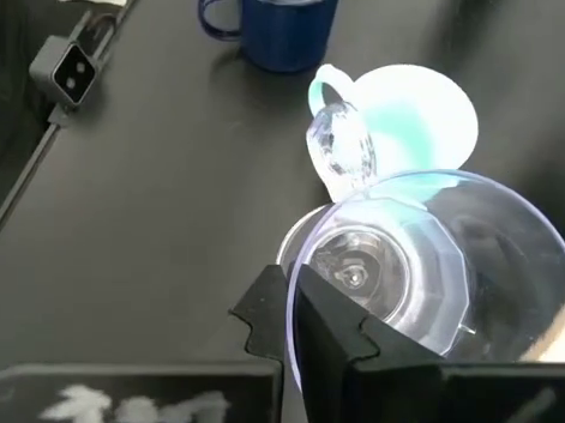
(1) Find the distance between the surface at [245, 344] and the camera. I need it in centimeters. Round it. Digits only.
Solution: 6
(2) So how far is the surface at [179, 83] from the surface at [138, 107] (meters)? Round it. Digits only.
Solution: 0.05
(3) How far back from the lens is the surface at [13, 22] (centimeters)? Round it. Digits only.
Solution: 64
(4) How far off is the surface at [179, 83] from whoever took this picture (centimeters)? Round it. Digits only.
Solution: 37
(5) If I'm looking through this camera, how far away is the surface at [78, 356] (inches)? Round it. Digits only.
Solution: 11
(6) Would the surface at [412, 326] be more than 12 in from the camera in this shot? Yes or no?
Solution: No
